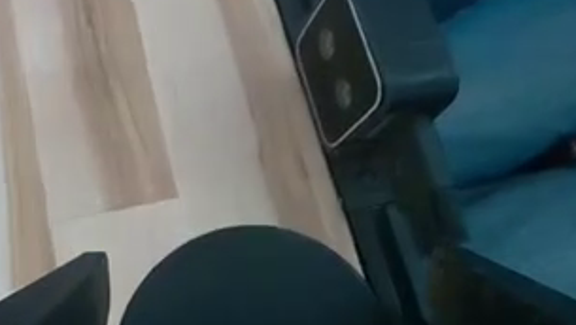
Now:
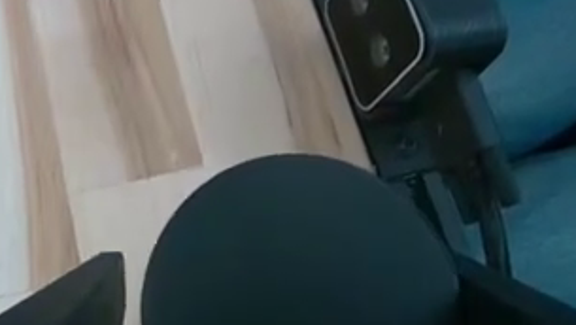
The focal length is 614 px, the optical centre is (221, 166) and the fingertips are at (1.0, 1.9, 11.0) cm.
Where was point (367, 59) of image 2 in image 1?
[332, 100]
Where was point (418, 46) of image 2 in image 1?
[376, 92]
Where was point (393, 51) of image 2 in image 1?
[355, 95]
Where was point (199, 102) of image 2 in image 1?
[175, 136]
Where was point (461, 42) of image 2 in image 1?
[414, 90]
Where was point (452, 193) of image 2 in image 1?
[410, 227]
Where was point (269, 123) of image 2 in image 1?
[241, 158]
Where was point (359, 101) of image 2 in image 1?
[326, 137]
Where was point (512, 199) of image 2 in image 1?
[463, 236]
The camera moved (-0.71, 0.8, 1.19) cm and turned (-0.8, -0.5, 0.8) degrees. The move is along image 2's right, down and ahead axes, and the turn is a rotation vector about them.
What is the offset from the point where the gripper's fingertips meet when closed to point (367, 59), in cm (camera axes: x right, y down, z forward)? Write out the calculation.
Match in image 1: (332, 100)
Lens distortion: small
With the camera's turn undone = (332, 100) rotated by (0.8, 0.5, -0.8) degrees = (337, 90)
Parallax in y = 90 - 59 = 31 px
Pixels from centre = 90 - 166 = -76 px
Depth = (focal length * move down - pixels from centre * move ahead) / parallax = (614 * 0.8 - (-76) * 1.19) / 31 = (491.2 - (-90.44)) / 31 = 581.64 / 31 = 18.8 cm
Right of the camera = (x - centre x) * depth / focal length = (367 - 221) * 18.8 / 614 = 4.5 cm
Down from the camera = (y - centre y) * depth / focal length = (59 - 166) * 18.8 / 614 = -3.3 cm
Offset = (right, down, depth) - fingertips = (4.5, -3.3, 18.8) - (1.0, 1.9, 11.0) = (3.5, -5.2, 7.8) cm
If I closed now, would that point be between the fingertips? no
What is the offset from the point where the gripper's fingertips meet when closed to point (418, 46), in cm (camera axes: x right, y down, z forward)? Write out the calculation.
Match in image 1: (376, 92)
Lens distortion: small
With the camera's turn undone = (376, 92) rotated by (0.8, 0.5, -0.8) degrees = (381, 81)
Parallax in x = 381 - 418 = -37 px
Pixels from centre = 381 - 221 = 160 px
Depth = (focal length * move right - pixels from centre * move ahead) / parallax = (614 * (-0.71) - 160 * 1.19) / (-37) = (-435.94 - 190.4) / (-37) = -626.34 / (-37) = 16.9 cm
Right of the camera = (x - centre x) * depth / focal length = (418 - 221) * 16.9 / 614 = 5.4 cm
Down from the camera = (y - centre y) * depth / focal length = (46 - 166) * 16.9 / 614 = -3.3 cm
Offset = (right, down, depth) - fingertips = (5.4, -3.3, 16.9) - (1.0, 1.9, 11.0) = (4.4, -5.2, 5.9) cm
If I closed now, would that point be between the fingertips? no
